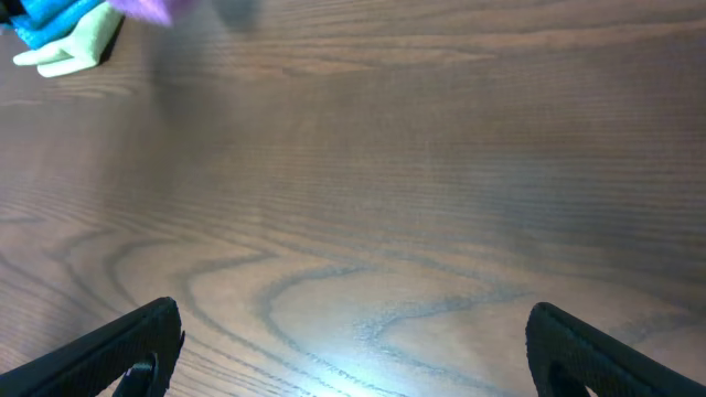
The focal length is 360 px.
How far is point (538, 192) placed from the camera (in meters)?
0.240

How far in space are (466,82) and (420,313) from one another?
0.600ft

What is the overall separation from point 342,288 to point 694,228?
220 millimetres

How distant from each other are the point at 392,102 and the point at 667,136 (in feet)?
0.621

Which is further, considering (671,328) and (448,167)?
(448,167)

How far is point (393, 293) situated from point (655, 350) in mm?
150

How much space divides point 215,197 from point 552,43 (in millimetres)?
321

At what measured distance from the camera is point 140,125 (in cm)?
44.1

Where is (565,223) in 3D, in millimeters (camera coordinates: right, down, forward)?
(139, 17, 229)

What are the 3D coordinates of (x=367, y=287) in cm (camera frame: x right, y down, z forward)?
(1.3, 6.7, 26.6)

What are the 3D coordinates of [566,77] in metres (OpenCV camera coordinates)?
(0.157, -0.086, 0.257)

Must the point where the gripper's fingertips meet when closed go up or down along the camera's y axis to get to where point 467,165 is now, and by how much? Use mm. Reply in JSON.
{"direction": "up", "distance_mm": 58}

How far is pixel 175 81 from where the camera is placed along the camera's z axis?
1.449 feet

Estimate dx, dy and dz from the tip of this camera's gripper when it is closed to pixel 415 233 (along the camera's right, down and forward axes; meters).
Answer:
(0.049, -0.008, 0.170)

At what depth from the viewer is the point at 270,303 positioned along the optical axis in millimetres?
293

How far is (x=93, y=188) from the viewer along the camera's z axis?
0.439 meters

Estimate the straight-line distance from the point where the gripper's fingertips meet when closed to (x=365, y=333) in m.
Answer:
0.173

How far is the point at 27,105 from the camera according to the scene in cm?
58.1

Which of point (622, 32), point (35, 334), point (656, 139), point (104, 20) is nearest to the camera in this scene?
point (656, 139)

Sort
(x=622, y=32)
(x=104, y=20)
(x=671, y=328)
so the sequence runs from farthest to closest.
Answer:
(x=104, y=20) > (x=622, y=32) > (x=671, y=328)

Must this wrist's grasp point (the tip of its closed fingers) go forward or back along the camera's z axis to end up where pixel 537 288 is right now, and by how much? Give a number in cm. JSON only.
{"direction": "forward", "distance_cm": 12.9}

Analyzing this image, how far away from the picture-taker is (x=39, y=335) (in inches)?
15.39

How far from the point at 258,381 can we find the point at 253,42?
0.347 m

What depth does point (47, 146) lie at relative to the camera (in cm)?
51.5

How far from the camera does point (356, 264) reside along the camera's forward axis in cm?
27.5

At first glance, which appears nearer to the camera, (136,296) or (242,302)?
(242,302)

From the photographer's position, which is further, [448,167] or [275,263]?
[275,263]
